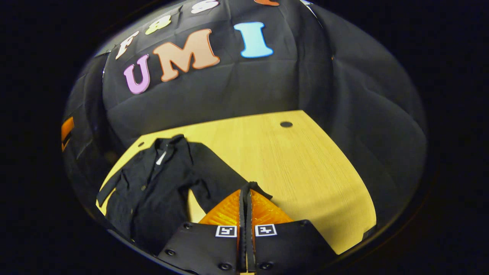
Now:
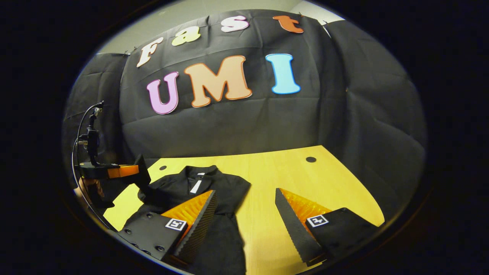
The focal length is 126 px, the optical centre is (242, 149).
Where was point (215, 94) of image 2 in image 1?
[182, 66]
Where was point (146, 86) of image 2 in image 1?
[123, 72]
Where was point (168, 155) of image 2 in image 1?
[147, 131]
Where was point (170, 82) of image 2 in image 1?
[142, 64]
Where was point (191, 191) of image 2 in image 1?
[156, 162]
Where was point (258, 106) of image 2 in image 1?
[227, 71]
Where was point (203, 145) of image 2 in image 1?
[177, 117]
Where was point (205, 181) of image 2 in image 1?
[169, 151]
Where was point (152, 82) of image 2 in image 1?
[127, 68]
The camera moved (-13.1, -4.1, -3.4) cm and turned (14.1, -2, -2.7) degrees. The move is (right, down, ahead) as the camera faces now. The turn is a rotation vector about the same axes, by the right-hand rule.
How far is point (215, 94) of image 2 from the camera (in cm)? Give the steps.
Match in image 1: (182, 66)
Lens distortion: too large to triangulate
Depth by eye ≈ 63.8 cm
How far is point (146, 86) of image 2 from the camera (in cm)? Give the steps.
Match in image 1: (123, 72)
Lens distortion: too large to triangulate
Depth by eye ≈ 59.8 cm
